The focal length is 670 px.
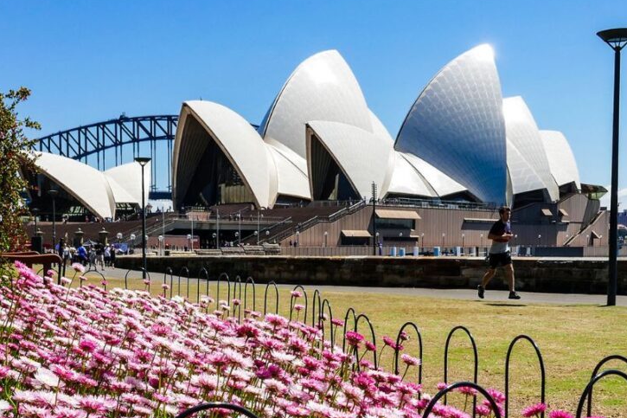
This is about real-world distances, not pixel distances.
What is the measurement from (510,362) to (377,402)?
2.93m

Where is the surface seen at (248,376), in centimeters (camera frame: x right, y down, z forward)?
(-27, 70, 276)

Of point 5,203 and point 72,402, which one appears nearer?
point 72,402

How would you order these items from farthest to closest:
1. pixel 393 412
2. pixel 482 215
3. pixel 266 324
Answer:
pixel 482 215 → pixel 266 324 → pixel 393 412

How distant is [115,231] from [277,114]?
758 inches

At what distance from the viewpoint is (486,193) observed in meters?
64.7

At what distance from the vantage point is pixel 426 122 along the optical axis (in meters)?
62.9

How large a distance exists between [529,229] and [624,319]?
67477mm

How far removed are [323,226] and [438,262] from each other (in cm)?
3442

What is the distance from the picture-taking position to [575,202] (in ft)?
264

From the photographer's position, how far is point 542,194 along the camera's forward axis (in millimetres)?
72066

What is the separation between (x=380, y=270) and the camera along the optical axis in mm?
15125

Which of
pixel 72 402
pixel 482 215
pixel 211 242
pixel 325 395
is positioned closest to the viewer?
pixel 72 402

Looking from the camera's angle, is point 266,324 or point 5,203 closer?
point 266,324

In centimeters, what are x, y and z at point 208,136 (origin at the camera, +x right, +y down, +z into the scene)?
(-954, -661, 6066)

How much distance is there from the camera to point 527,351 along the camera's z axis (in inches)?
240

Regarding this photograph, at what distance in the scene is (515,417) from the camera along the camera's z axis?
4.07m

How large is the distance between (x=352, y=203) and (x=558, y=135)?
3647 cm

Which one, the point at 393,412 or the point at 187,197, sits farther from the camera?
the point at 187,197

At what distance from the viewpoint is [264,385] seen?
9.37ft

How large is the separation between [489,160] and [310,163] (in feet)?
56.8

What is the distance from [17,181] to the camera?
9412 mm

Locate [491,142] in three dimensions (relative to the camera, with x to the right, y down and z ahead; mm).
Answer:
(16107, -6016, 62204)
